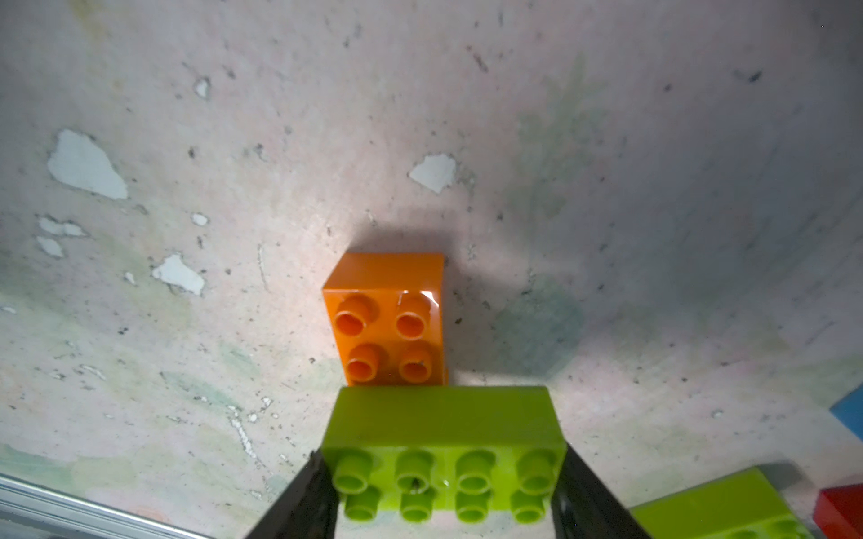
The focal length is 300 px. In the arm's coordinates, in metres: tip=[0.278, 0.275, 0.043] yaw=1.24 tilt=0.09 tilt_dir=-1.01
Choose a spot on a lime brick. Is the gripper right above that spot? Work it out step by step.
Lime brick: at (444, 433)
Spot straight below the gripper: (437, 451)
Gap right in the image ≈ 0.002 m
Gap up in the image ≈ 0.022 m
Image right, in the arm's axes = (cos(yaw), sin(yaw)) = (cos(1.24), sin(1.24)) = (0.325, 0.946)
Image up, in the arm's axes = (-sin(yaw), cos(yaw)) = (-0.946, 0.325)
Move = gap right × image right + gap up × image up = 0.002 × (0.325, 0.946) + 0.022 × (-0.946, 0.325) = (-0.020, 0.009) m
New position = tip + move = (0.278, 0.275) + (-0.020, 0.009) = (0.258, 0.284) m
Length of the move = √((-0.020)² + 0.009²) = 0.022 m
Lined up (within 0.02 m)? 0.022 ≥ 0.02, so no
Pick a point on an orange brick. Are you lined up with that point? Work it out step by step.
Orange brick: at (387, 317)
Spot straight below the gripper: (437, 451)
Gap right in the image ≈ -0.015 m
Gap up in the image ≈ 0.043 m
Image right, in the arm's axes = (cos(yaw), sin(yaw)) = (cos(1.24), sin(1.24)) = (0.325, 0.946)
Image up, in the arm's axes = (-sin(yaw), cos(yaw)) = (-0.946, 0.325)
Move = gap right × image right + gap up × image up = -0.015 × (0.325, 0.946) + 0.043 × (-0.946, 0.325) = (-0.046, 0.000) m
New position = tip + move = (0.278, 0.275) + (-0.046, 0.000) = (0.232, 0.275) m
Length of the move = √((-0.046)² + 0.000²) = 0.046 m
Lined up (within 0.02 m)? 0.046 ≥ 0.02, so no
